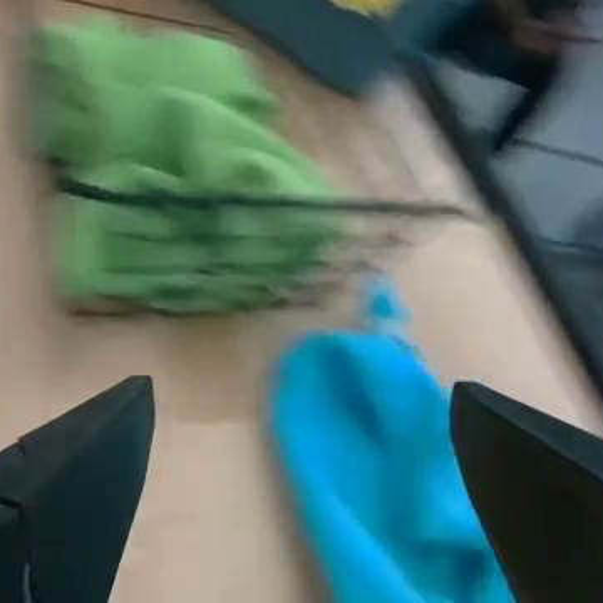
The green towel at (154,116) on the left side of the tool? yes
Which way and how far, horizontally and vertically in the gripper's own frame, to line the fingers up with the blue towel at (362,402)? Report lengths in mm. 49 mm right, 103 mm down
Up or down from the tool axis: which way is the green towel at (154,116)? up
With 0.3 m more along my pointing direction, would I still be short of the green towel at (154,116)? no
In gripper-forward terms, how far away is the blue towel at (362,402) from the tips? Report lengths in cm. 17.0 cm
